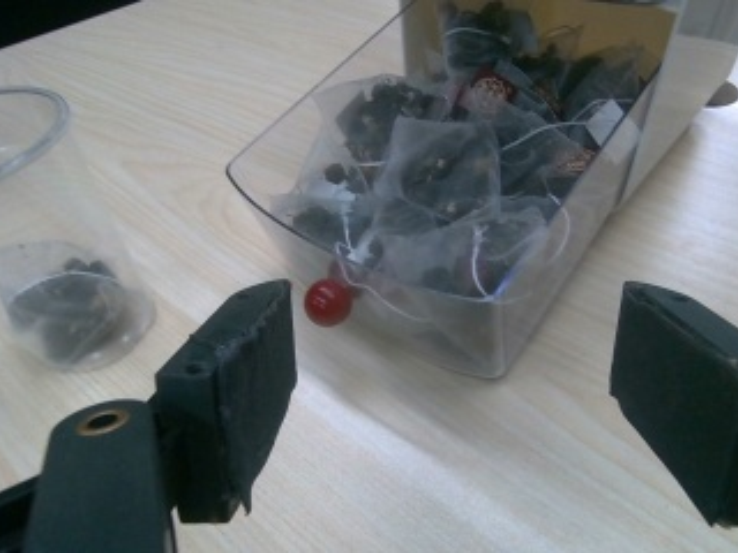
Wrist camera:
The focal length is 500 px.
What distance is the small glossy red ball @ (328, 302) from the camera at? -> 17.8 cm.
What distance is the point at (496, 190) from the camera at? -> 18.5 cm.
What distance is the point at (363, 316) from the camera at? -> 19.8 cm.
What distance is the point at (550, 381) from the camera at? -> 18.6 cm.
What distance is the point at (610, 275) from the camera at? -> 21.8 cm.
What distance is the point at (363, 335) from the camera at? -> 21.1 cm.
